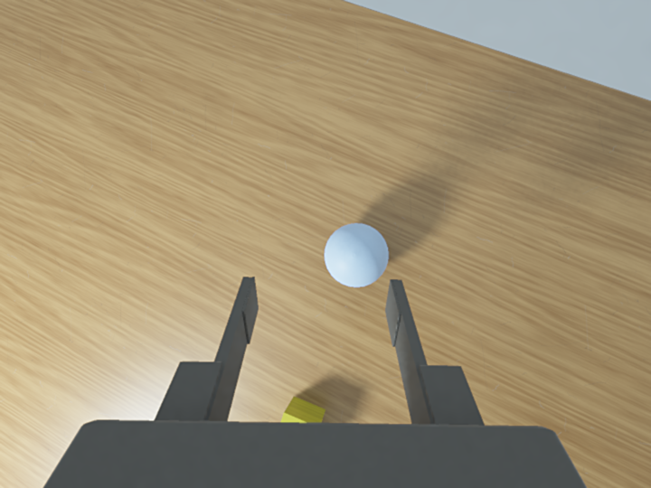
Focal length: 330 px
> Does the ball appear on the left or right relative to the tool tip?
right
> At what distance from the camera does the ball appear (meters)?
0.186 meters
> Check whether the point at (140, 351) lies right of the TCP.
no
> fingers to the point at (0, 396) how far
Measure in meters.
0.307 meters
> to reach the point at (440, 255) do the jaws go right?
yes
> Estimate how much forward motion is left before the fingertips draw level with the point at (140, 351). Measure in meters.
0.044 meters
